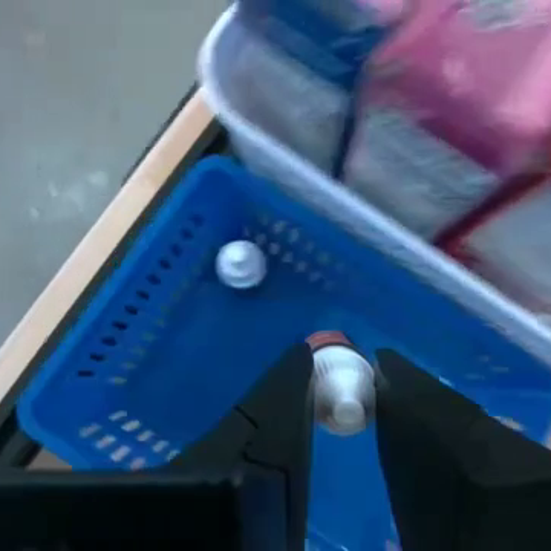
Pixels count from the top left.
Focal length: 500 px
Prompt: Does the white cap seen at (x=239, y=265) come in narrower than 4 centimetres? Return a boolean.
Response: True

Prompt: What is the camera-frame offset (left/right, up/down, forward/back) of the white cap seen at (x=239, y=265) relative to the blue bin seen at (x=175, y=339)?
Response: Right 3 centimetres, up 3 centimetres, back 3 centimetres.

